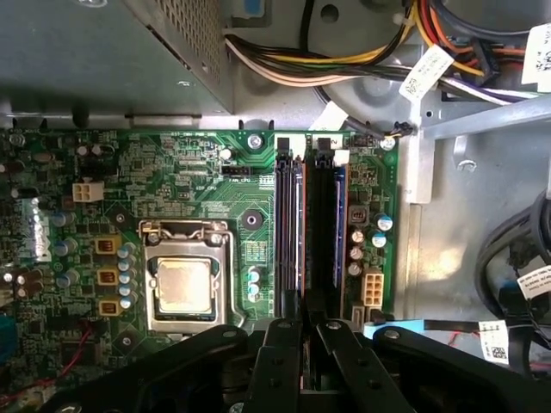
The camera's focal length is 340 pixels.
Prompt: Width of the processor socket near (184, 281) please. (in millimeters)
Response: Around 31 millimeters

